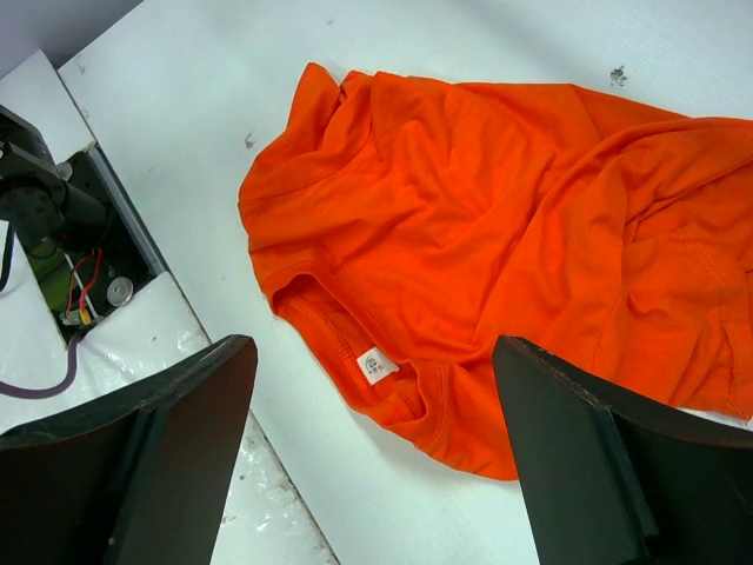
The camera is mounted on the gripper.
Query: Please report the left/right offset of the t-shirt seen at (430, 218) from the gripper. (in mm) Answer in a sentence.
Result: That's 47 millimetres right.
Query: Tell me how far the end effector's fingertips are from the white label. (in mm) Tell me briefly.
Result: About 242 millimetres straight-line.
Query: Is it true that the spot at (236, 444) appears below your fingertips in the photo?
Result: Yes.
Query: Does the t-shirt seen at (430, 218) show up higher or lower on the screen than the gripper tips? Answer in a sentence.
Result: The t-shirt seen at (430, 218) is higher in the shot.
